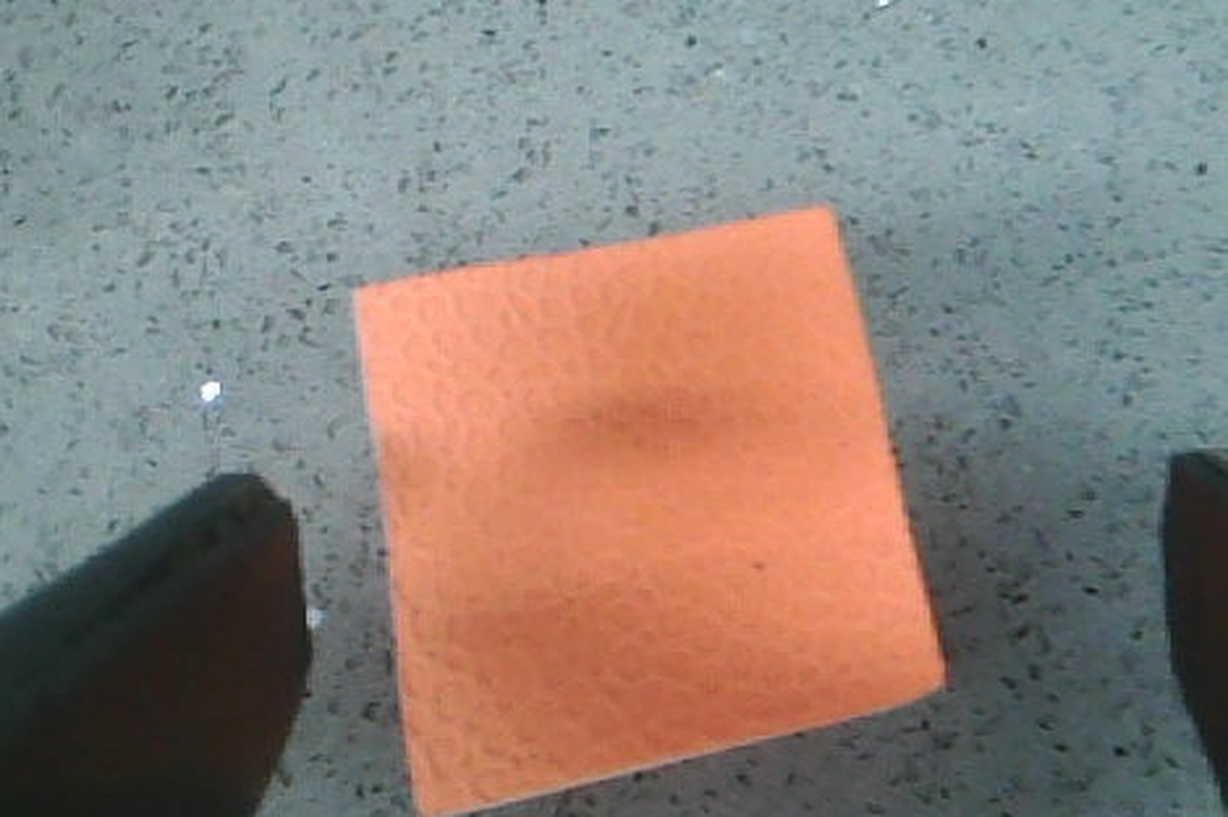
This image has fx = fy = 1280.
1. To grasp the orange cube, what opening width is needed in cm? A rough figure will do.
6 centimeters
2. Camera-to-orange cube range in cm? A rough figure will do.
14 centimeters
